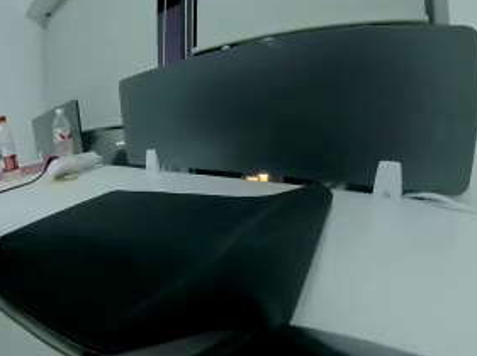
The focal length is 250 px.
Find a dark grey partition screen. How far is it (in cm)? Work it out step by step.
Position in the image: (304, 105)
Endpoints: (293, 180), (304, 31)
Size in the image = √((304 − 293)² + (180 − 31)²) = 149 px
Real size ≈ 23.8 cm
Depth = focal length × real size ÷ size in the image = 250 × 23.8 ÷ 149 = 39.9 cm
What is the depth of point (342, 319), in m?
0.161
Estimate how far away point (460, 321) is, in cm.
14.4
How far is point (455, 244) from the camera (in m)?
0.233
